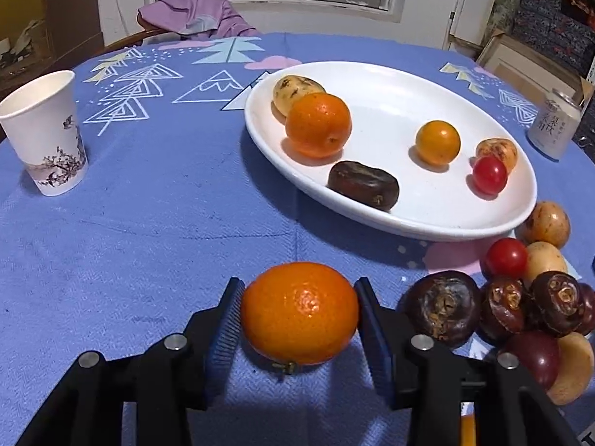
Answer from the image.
The distance between the lens and the purple cloth is 31.8 inches.
To fit around the orange, the fingers should spread 1.7 inches.
Of the red cherry tomato and the white plate, the more remote from the camera is the white plate.
